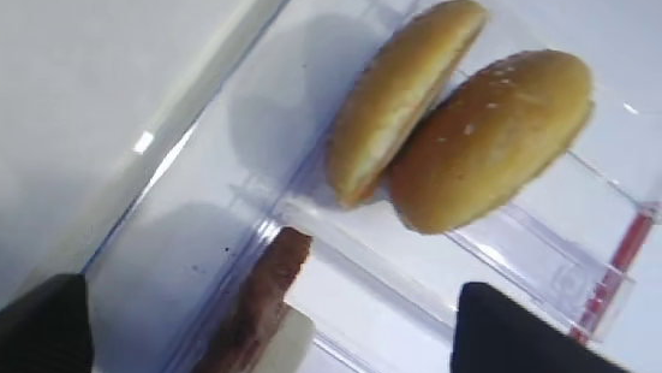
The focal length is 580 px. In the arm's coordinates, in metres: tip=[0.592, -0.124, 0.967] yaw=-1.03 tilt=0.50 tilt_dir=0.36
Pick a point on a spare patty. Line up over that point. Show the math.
Spare patty: pixel (243, 338)
Where the gripper would land: (255, 286)
Offset right in the image: about -0.004 m
Offset up in the image: about -0.016 m
Image right, in the arm's axes = (cos(yaw), sin(yaw)) = (cos(-1.03), sin(-1.03)) = (0.515, -0.857)
Image up, in the arm's axes = (-sin(yaw), cos(yaw)) = (0.857, 0.515)
Move = offset right * image right + offset up * image up = -0.004 * (0.515, -0.857) + (-0.016) * (0.857, 0.515) = (-0.016, -0.005) m
Target = tip + move = (0.592, -0.124) + (-0.016, -0.005) = (0.576, -0.129) m
Length of the move = sqrt((-0.016)^2 + (-0.005)^2) = 0.017 m
Lined up to begin with (within 0.02 m)? 0.017 < 0.02, so yes
